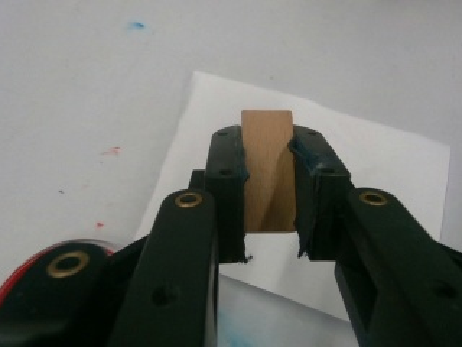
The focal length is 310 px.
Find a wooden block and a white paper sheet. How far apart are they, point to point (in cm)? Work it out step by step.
Wooden block: pixel (266, 125), depth ~ 10.4 cm
White paper sheet: pixel (396, 162), depth ~ 17.0 cm
Difference across the image ~ 7.5 cm
Depth difference = 17.0 - 10.4 = 6.6 cm
Straight-line distance = sqrt(difference across the image**2 + depth difference**2) = sqrt(7.5**2 + 6.6**2) = 10.0 cm
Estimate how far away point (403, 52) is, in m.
0.194
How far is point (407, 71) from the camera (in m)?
0.190
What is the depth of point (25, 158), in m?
0.187
